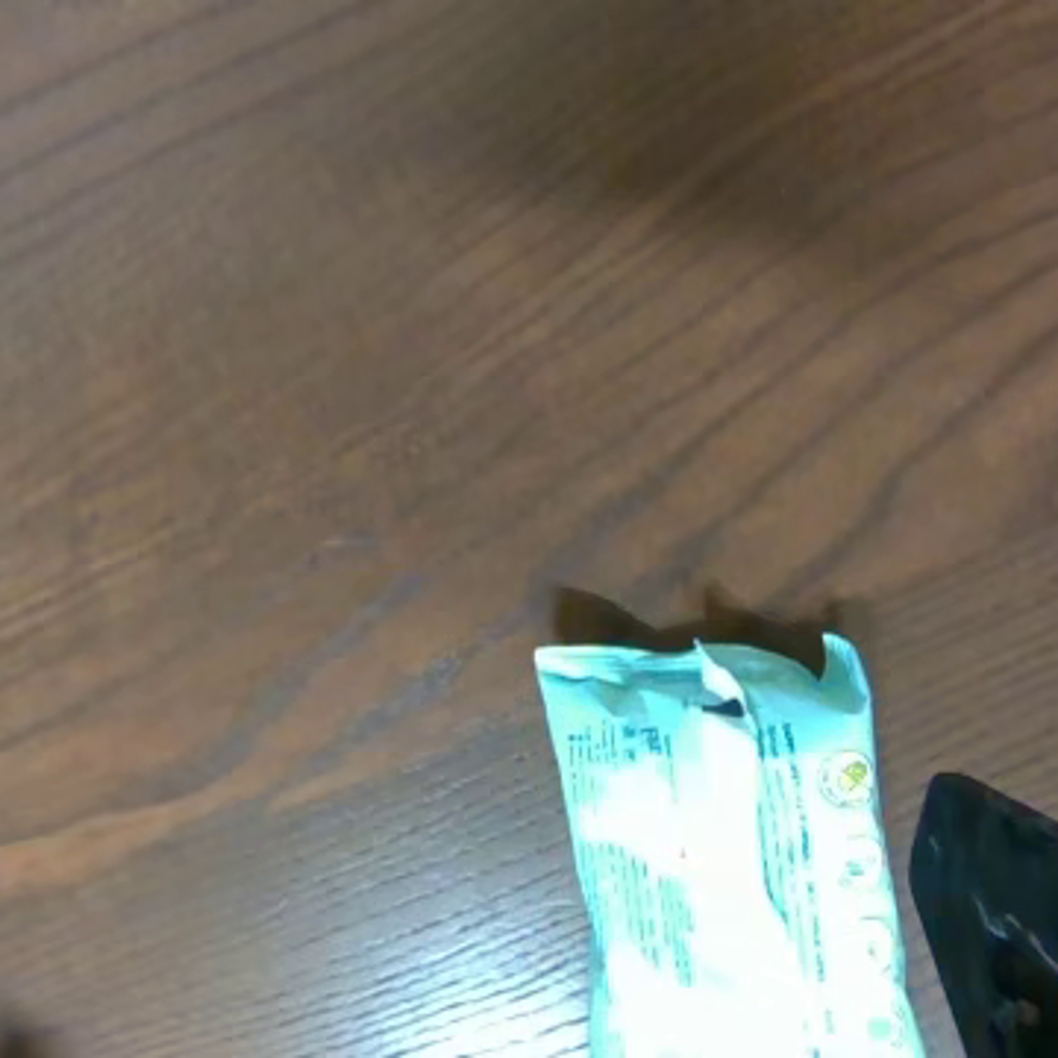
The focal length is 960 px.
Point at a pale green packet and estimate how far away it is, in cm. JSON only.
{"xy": [718, 753], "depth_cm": 21.9}
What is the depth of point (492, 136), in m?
0.264
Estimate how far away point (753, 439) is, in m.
0.243
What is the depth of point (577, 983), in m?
0.251
